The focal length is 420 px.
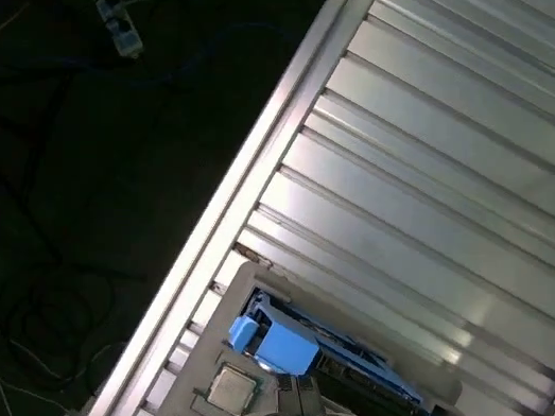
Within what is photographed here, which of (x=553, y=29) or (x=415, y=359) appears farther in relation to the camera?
(x=553, y=29)

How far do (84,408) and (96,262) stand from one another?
1.336ft

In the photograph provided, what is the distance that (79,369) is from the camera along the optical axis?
1.149 m

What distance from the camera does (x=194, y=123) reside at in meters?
1.226

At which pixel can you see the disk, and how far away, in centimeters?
[289,346], 20.4 centimeters

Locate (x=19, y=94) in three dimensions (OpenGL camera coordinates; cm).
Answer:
(-74.8, 32.8, -120.7)

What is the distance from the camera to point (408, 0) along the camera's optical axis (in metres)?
0.394

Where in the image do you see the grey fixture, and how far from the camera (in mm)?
[192,395], 336 mm

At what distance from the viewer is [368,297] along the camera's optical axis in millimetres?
366

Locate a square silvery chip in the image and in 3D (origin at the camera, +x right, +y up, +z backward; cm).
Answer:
(230, 388), at (-3.8, -14.8, -33.4)

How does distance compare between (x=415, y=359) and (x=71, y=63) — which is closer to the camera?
(x=415, y=359)

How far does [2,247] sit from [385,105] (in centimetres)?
120.8

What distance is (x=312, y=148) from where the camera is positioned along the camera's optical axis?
37.8 centimetres

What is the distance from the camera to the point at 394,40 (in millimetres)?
390

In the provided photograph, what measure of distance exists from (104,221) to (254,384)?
0.983 m

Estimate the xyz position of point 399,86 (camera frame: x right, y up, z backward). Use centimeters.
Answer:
(11.0, 10.9, -38.6)

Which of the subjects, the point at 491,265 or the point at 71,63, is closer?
the point at 491,265

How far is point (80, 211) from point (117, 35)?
52.2 cm

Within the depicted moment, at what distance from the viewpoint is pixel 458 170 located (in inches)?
14.93

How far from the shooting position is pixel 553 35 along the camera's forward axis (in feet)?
1.296
